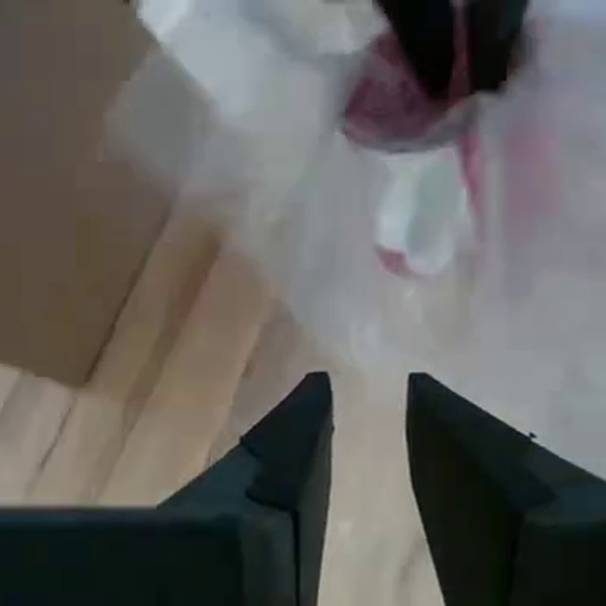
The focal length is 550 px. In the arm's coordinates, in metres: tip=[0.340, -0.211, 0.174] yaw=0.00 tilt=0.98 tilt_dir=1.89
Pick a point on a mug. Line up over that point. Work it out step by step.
Mug: pixel (403, 110)
Going straight down, the gripper lands at: (505, 534)
Error right in the image ≈ 0.000 m
Error up in the image ≈ 0.154 m
Image right, in the arm's axes = (cos(yaw), sin(yaw)) = (cos(0.00), sin(0.00)) = (1.000, 0.000)
Image up, in the arm's axes = (-sin(yaw), cos(yaw)) = (0.000, 1.000)
Move = error right × image right + error up × image up = 0.000 × (1.000, 0.000) + 0.154 × (0.000, 1.000) = (0.000, 0.154) m
Goal = tip + move = (0.340, -0.211) + (0.000, 0.154) = (0.340, -0.057) m
Length of the move = √(0.000² + 0.154²) = 0.154 m
Lined up to begin with (within 0.02 m)? 0.154 ≥ 0.02, so no
